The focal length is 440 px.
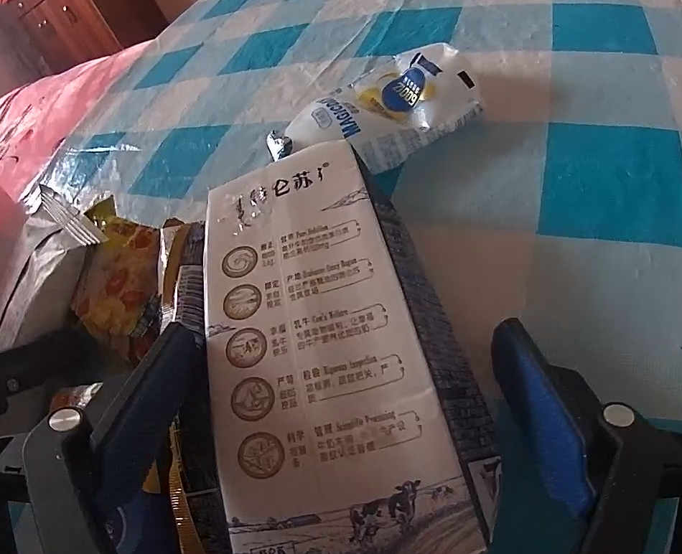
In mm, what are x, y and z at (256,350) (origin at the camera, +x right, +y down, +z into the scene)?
(-21, 19, 111)

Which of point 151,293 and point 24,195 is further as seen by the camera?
point 24,195

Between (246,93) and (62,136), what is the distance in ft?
2.004

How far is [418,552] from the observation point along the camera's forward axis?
7.8 cm

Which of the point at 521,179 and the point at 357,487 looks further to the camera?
the point at 521,179

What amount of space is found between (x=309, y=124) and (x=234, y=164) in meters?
0.063

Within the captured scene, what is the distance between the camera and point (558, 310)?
0.404 feet

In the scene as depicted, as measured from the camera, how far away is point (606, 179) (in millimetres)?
137

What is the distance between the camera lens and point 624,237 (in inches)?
4.90

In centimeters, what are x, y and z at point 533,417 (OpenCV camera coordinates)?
(4.1, 3.2, 8.7)

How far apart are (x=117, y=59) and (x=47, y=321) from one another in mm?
835

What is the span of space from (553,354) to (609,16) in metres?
0.196

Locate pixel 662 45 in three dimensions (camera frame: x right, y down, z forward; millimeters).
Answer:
(164, -110, 156)

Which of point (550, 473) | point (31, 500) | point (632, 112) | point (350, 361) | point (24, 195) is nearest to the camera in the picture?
point (31, 500)

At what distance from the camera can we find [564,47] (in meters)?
0.180

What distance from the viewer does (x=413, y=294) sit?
11.3 centimetres

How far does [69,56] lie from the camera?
74.89 inches

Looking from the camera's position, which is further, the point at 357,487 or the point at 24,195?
the point at 24,195

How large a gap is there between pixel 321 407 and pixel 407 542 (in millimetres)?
37

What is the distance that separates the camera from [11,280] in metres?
0.168

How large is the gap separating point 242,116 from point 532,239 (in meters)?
0.180

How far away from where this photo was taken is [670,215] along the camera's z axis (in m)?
0.120

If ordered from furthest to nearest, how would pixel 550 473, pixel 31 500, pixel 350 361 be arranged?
pixel 350 361
pixel 550 473
pixel 31 500
